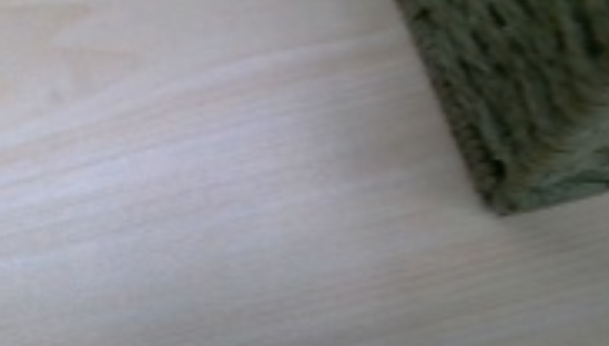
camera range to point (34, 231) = 17.8 cm.
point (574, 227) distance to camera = 18.9 cm.
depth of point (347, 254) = 18.1 cm.
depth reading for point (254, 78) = 20.1 cm.
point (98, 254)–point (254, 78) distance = 6.4 cm.
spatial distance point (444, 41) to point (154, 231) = 8.9 cm.
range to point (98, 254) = 17.7 cm.
